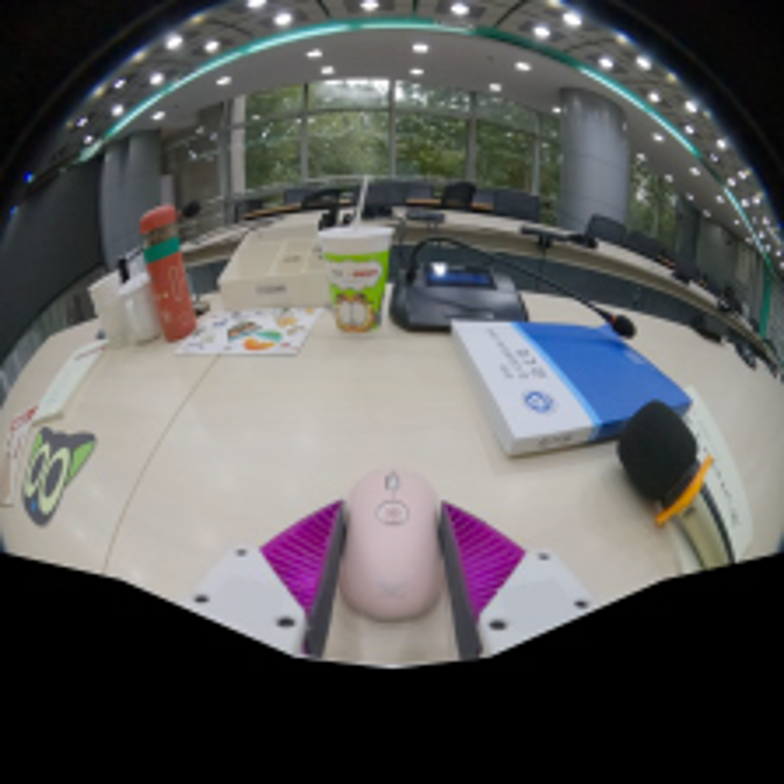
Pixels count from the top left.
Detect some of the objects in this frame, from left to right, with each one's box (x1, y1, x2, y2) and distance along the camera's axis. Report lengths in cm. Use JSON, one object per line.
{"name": "red bottle", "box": [140, 206, 196, 343], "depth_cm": 29.1}
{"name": "colorful printed paper", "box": [175, 308, 322, 357], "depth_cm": 40.7}
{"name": "beige storage tray", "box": [217, 228, 329, 312], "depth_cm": 45.7}
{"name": "black office chair", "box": [284, 189, 315, 206], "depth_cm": 342.6}
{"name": "green paper cup", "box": [318, 224, 392, 332], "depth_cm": 31.1}
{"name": "black foam microphone", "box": [406, 238, 637, 340], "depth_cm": 34.1}
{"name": "black office chair", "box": [406, 182, 434, 200], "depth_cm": 371.9}
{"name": "black office chair", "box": [441, 182, 476, 210], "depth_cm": 221.6}
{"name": "blue and white box", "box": [452, 322, 690, 455], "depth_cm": 27.1}
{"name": "black office chair", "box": [494, 189, 539, 224], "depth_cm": 237.1}
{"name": "black office chair", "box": [584, 214, 626, 245], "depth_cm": 225.3}

